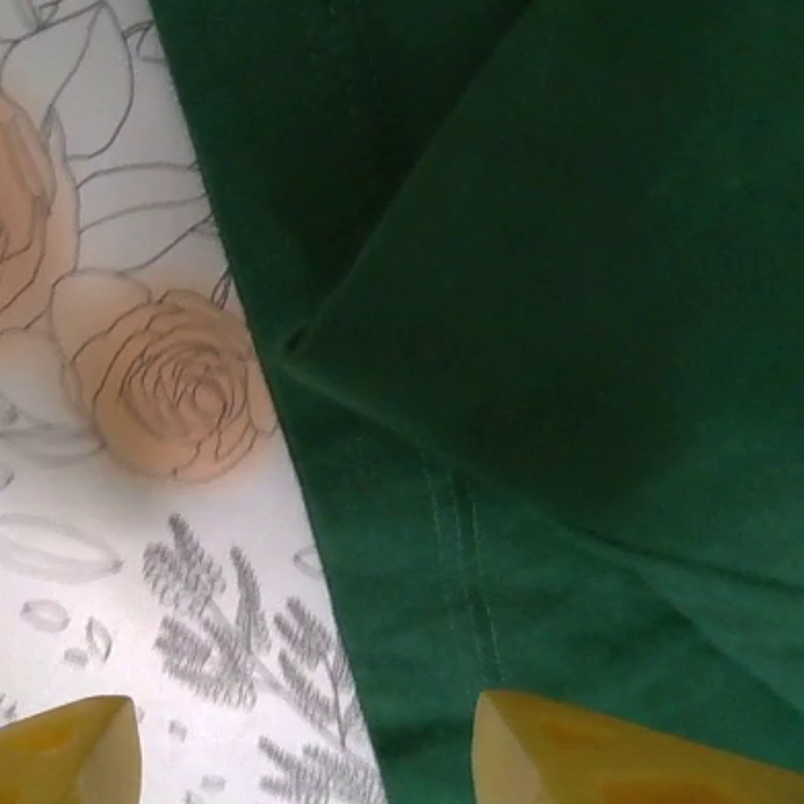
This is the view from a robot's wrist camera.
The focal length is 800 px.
Does aligning the hand with the green cloth seen at [580, 216] involve moving right? Answer yes or no.
Yes
Give me the depth of the green cloth seen at [580, 216]. Report lengths in cm.
Roughly 8.2 centimeters.
In the wrist cam, what up/down offset separates the end effector's pointing axis from the green cloth seen at [580, 216] in cm?
Move 5.6 centimeters up.
